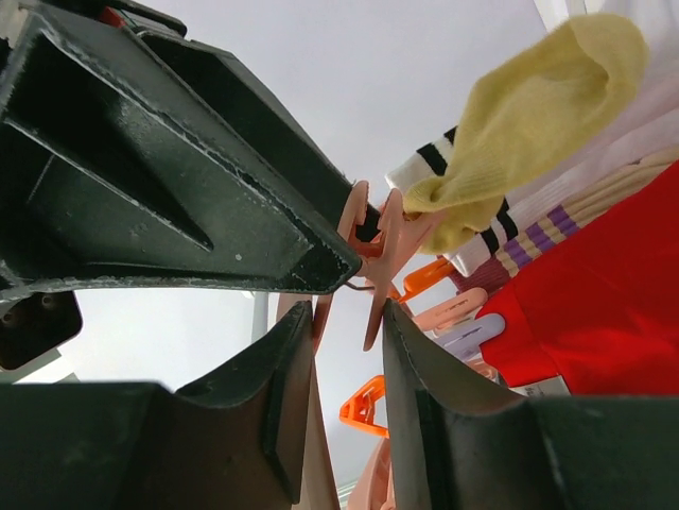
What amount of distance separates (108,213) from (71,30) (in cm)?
4.1

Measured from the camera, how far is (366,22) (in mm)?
590

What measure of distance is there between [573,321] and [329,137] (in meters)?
0.459

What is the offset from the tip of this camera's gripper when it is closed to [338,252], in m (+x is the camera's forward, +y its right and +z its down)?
(-0.055, -0.002, -0.020)

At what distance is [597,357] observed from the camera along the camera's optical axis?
268 millimetres

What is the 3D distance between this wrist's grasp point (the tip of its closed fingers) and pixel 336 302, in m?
0.555

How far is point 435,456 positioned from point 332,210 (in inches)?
3.85

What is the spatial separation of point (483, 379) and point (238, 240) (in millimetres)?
60

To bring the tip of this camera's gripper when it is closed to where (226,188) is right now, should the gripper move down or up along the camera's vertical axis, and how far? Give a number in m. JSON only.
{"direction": "up", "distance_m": 0.034}

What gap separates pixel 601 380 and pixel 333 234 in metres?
0.257

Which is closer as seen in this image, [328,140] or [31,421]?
[31,421]

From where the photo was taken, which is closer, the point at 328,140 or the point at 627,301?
the point at 627,301

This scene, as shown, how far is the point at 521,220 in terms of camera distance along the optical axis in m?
0.288

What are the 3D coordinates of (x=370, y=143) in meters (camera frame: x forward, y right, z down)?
(0.634, 0.039, -0.170)

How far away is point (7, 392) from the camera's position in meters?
0.034

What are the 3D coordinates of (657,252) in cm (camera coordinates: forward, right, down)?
(26.1, 19.9, -0.2)

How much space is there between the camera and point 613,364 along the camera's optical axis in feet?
0.871

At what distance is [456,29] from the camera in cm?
58.4

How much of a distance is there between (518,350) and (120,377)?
0.744 meters

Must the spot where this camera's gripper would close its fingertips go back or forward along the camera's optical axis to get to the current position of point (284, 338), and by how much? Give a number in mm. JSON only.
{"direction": "back", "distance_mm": 46}

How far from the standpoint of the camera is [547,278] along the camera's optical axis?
28.8 cm

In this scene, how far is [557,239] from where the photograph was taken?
300 mm

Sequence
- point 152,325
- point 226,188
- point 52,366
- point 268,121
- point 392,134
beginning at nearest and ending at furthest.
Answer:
point 226,188 → point 268,121 → point 392,134 → point 152,325 → point 52,366

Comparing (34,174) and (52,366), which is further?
(52,366)

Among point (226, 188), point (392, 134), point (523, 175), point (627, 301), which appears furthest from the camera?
point (392, 134)

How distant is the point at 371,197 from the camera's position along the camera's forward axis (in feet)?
2.146

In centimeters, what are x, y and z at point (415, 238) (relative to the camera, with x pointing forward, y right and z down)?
(18.7, 3.2, -0.8)
